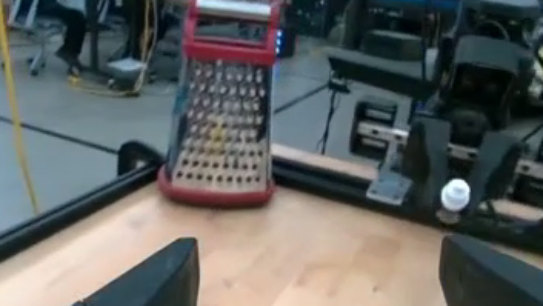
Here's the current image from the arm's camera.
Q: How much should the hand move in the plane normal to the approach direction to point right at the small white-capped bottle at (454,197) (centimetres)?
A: 11.1 centimetres right, 7.7 centimetres down
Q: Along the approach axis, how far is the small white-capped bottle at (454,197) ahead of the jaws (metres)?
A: 0.209 metres
